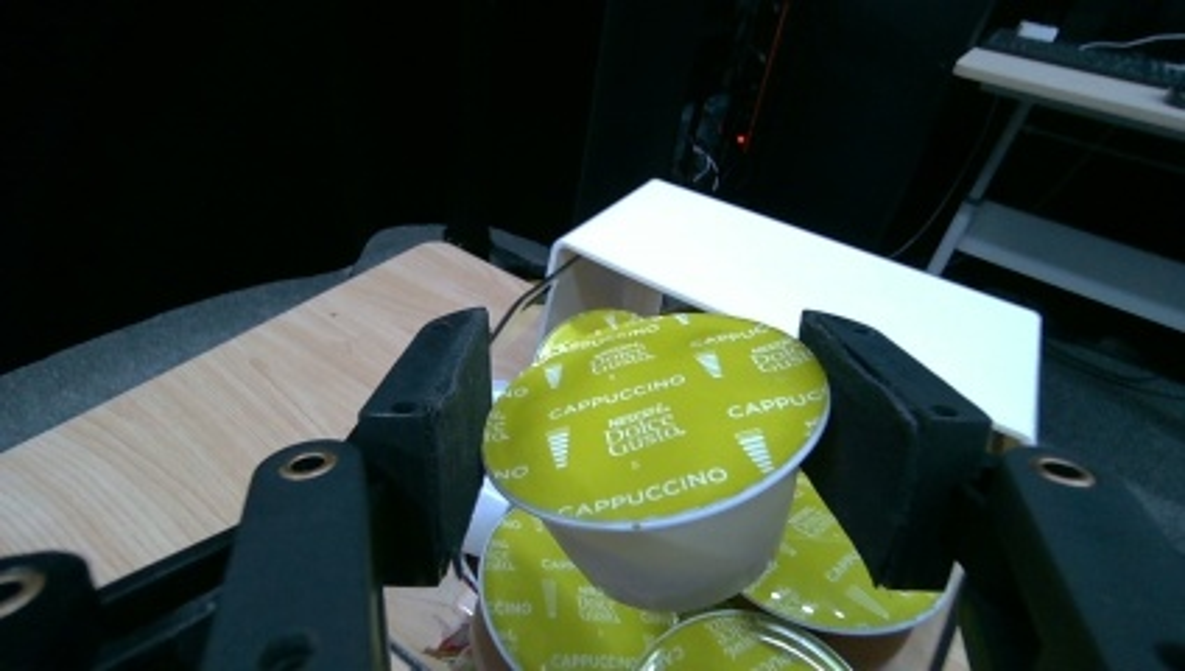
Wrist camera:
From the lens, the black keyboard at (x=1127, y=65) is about 116.1 centimetres away.
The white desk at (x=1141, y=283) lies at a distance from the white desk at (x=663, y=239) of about 182.8 centimetres.
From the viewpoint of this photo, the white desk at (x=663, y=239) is 19.8 centimetres away.
